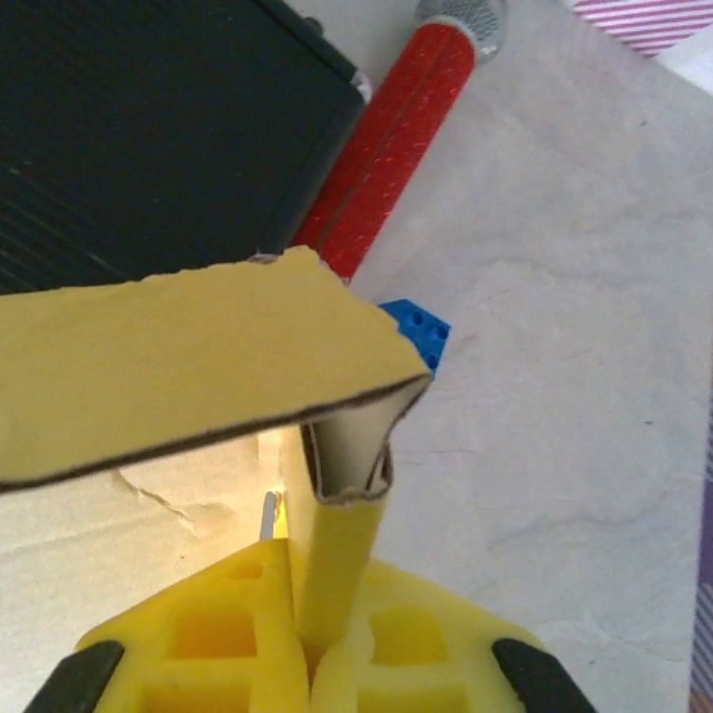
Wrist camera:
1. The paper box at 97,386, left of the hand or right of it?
left
